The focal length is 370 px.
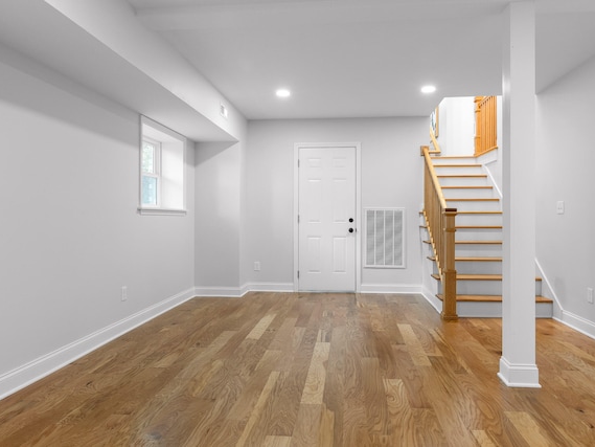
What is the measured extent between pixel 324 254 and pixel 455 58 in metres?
2.94

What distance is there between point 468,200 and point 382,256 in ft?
4.56

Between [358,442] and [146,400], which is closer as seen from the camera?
[358,442]

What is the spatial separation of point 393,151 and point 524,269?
3.16 metres

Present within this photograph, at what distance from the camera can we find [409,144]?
5037mm

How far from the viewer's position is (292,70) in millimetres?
3493

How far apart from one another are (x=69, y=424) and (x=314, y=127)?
4303 millimetres

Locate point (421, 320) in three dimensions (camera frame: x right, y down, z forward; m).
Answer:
(1.26, 0.98, 3.67)

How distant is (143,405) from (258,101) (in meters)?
3.43

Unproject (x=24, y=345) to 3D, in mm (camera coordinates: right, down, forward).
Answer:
(-1689, 759, 2362)

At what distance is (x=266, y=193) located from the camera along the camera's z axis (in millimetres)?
5285

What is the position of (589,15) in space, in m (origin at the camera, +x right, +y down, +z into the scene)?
(2.01, -1.43, 2.46)

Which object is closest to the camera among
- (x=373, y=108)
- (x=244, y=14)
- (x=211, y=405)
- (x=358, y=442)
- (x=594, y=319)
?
(x=358, y=442)

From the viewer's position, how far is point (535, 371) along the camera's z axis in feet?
7.14

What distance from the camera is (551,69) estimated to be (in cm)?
334

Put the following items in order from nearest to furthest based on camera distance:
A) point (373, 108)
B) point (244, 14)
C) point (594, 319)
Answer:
point (244, 14) < point (594, 319) < point (373, 108)

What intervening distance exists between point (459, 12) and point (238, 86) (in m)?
2.30

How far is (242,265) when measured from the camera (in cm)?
501

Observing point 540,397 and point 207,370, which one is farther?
point 207,370

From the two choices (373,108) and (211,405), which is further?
(373,108)

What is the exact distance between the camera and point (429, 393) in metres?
2.12

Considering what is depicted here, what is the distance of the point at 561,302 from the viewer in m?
3.58

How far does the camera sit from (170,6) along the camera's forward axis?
2496 mm
